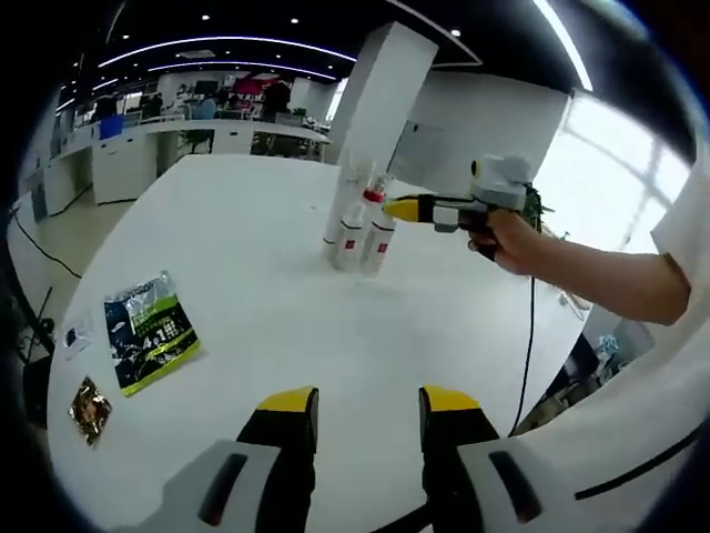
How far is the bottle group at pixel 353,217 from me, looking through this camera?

Depth: 13.5 in.

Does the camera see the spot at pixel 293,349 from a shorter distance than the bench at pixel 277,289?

yep

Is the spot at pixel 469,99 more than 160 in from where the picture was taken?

nope

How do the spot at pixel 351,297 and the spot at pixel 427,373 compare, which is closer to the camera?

The spot at pixel 427,373 is nearer.

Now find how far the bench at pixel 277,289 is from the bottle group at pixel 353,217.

Somewhere around 6.0 in.

